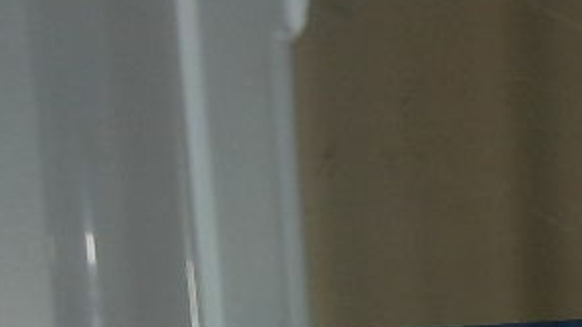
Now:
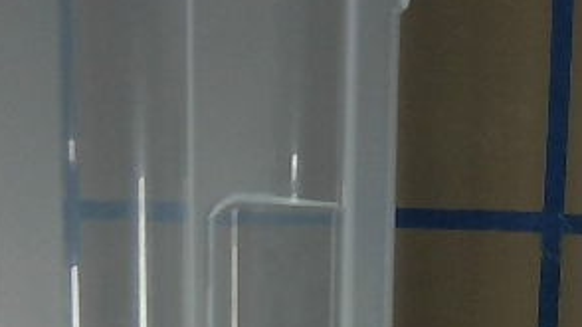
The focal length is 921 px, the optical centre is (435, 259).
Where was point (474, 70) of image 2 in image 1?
[541, 126]
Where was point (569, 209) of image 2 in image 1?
out of view
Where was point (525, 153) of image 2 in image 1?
out of view
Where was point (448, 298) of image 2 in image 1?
out of view
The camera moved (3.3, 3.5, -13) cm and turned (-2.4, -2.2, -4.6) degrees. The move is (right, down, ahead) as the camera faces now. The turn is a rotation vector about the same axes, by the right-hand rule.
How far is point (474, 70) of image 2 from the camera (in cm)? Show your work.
Same point in image 1: (541, 126)
Lens distortion: small
Corrected for the turn = (541, 126) rotated by (2.4, 2.2, 4.6) degrees = (590, 96)
Parallax in x = 590 - 474 = 116 px
Pixels from centre = 590 - 435 = 155 px
Depth = (focal length * move right - pixels from centre * move ahead) / parallax = (921 * 3.3 - 155 * (-13)) / 116 = (3039.3 - (-2015)) / 116 = 5054.3 / 116 = 43.6 cm
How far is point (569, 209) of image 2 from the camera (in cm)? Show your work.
Same point in image 1: out of view, so can't triangulate
Depth by eye: about 44.6 cm
